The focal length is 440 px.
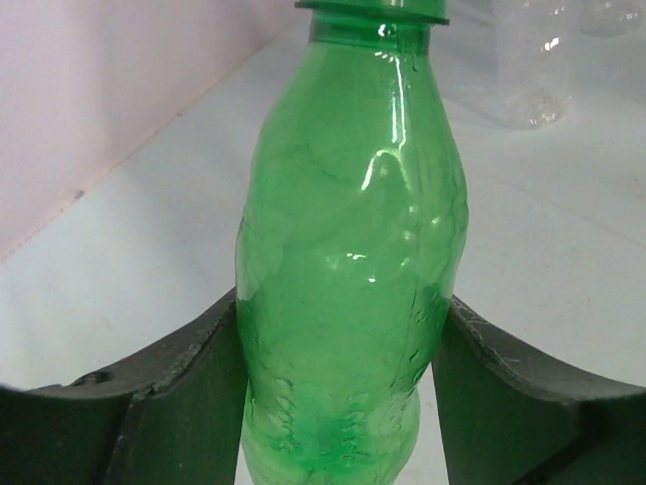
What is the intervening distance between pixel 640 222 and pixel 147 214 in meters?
0.503

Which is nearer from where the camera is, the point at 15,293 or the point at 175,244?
the point at 175,244

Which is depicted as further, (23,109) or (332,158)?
(23,109)

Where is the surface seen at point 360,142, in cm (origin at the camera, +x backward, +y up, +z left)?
(-8.1, 1.9, -0.7)

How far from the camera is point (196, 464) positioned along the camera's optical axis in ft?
0.292

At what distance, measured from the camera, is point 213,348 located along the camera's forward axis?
0.101 meters

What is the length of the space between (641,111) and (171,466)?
1.498 feet

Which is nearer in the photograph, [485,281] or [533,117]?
[485,281]

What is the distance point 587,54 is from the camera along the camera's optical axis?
0.426 m

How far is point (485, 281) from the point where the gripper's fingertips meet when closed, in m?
0.227

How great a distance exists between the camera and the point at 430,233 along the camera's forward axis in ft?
0.291

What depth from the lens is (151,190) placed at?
555mm

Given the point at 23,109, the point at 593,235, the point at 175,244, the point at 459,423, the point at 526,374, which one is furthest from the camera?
the point at 23,109

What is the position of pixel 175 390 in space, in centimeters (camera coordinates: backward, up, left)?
(-7.9, -2.6, 2.6)

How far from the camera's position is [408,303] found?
0.092 m

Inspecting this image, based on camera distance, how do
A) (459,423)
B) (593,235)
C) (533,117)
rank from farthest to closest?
1. (533,117)
2. (593,235)
3. (459,423)

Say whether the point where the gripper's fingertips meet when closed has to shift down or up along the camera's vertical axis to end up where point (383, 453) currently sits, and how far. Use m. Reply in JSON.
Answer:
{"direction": "down", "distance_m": 0.038}

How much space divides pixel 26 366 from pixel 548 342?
1.644ft

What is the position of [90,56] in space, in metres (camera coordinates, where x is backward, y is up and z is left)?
(-0.541, 0.225, 0.280)

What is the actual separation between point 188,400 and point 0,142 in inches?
23.24

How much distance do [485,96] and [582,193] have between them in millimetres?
154

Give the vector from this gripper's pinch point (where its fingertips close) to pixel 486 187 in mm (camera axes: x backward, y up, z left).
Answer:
(-236, 68, -141)

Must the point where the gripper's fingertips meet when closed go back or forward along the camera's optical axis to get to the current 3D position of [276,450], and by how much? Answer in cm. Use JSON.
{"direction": "back", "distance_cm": 3.5}

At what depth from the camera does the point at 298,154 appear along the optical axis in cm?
8.3

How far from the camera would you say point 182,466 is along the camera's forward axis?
0.269 ft

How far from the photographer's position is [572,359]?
0.288 metres

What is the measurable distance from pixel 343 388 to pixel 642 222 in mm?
332
